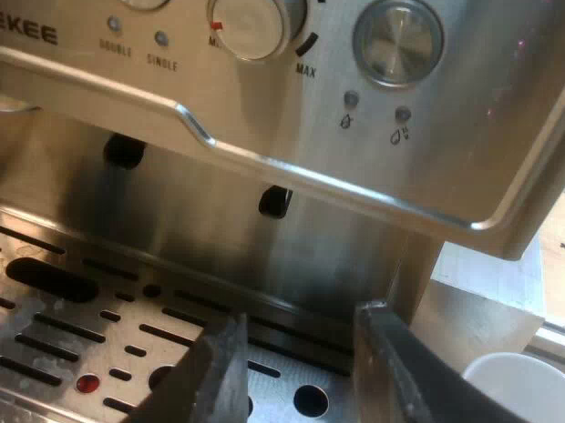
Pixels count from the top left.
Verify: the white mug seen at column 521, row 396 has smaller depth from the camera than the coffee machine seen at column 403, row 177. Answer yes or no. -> No
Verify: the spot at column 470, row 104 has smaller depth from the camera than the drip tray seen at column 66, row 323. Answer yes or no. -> Yes
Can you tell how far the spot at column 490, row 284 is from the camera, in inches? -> Roughly 14.3 in
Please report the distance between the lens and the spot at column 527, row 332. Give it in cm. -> Roughly 36.0 cm
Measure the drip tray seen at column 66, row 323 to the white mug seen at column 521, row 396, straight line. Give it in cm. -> Roughly 25.6 cm
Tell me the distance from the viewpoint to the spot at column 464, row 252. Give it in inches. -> Roughly 15.0 in
